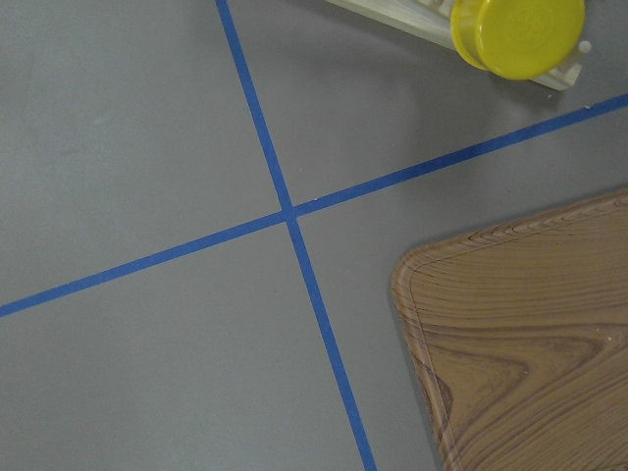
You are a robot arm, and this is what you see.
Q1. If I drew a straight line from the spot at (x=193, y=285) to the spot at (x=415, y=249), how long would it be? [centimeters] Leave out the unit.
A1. 20.1

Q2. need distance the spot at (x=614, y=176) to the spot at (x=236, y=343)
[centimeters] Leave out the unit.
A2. 35.1

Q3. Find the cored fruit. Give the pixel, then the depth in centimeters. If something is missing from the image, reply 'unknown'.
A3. unknown

